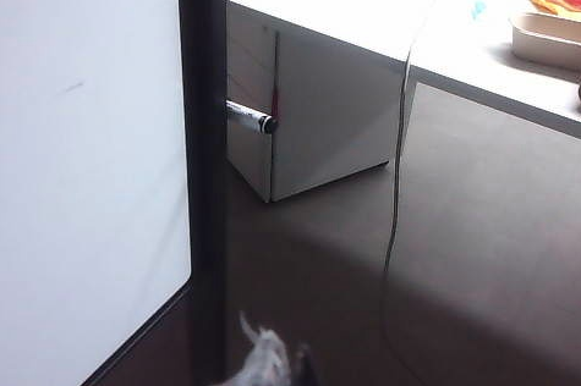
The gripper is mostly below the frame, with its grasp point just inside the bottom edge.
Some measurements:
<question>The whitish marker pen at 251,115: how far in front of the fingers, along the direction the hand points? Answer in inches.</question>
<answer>14.9</answer>
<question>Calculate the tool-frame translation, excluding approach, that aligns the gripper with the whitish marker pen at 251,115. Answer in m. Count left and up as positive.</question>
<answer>(+0.074, -0.136)</answer>
